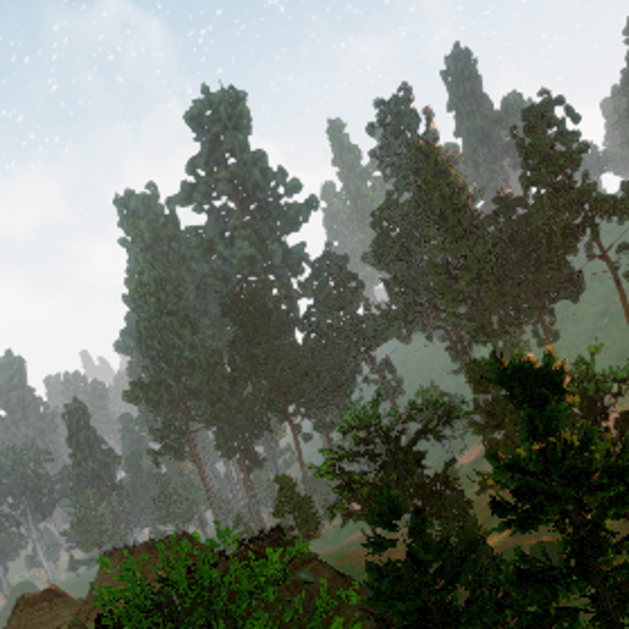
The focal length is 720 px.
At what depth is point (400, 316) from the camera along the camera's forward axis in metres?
77.9

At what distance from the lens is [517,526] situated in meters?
17.6

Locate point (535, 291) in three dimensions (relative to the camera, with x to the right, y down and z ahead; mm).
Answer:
(21964, -1909, 69703)

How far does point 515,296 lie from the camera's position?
7242 cm

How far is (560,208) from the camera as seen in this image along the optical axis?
2557 inches

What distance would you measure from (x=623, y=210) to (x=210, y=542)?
5628 centimetres

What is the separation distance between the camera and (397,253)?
264 feet

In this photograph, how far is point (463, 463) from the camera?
7725 centimetres

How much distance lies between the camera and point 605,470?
62.4 ft

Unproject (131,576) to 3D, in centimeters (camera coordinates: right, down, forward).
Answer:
(-443, 654, 1763)

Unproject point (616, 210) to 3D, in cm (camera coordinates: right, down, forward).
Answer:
(2684, -882, 6276)

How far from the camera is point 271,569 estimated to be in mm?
18290

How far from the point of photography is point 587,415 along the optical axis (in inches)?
1759

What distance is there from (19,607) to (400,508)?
5305 centimetres
